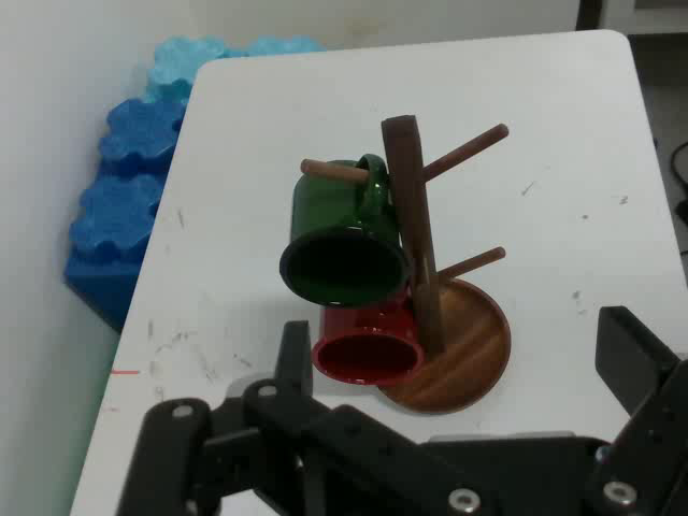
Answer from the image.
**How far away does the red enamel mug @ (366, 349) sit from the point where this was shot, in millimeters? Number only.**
626

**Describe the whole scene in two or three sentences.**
A wooden mug stand with a round base is on a white table, with a green mug and a red mug on its left side. Black gripper parts reach in from the bottom of the view, and blue objects with wavy edges are lined up beyond the table's left edge. The tabletop has some scuffs and dark marks.

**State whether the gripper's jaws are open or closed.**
Open

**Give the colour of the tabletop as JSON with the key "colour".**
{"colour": "white"}

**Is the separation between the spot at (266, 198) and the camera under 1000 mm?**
yes

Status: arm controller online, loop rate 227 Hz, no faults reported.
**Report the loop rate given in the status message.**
227 Hz

